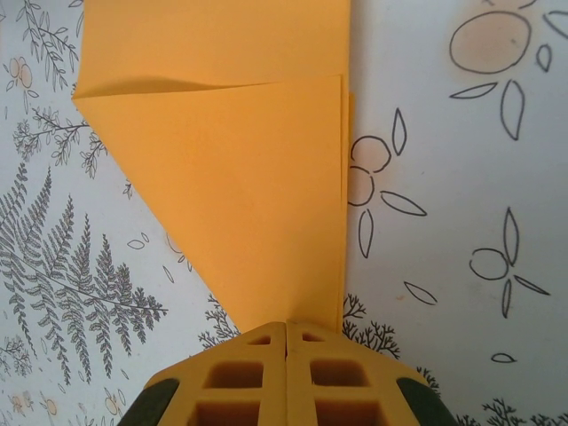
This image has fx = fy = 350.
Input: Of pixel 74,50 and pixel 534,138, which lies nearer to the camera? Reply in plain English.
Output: Comparing how far pixel 74,50 and pixel 534,138 are from the camera, the nearer is pixel 534,138.
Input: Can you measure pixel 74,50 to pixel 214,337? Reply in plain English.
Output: The segment joining pixel 74,50 and pixel 214,337 has a length of 11.5 cm.
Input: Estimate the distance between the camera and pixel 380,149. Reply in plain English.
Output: The z-distance from the camera to pixel 380,149 is 7.6 cm.
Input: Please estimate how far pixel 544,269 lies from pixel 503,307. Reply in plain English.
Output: A straight line from pixel 544,269 to pixel 503,307 would be 1.0 cm long.
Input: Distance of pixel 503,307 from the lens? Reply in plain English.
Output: The picture puts pixel 503,307 at a depth of 6.8 cm.
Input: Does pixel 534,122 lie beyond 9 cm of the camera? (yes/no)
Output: no
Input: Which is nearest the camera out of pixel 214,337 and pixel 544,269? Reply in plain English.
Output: Measured from the camera, the closer of pixel 214,337 and pixel 544,269 is pixel 544,269.
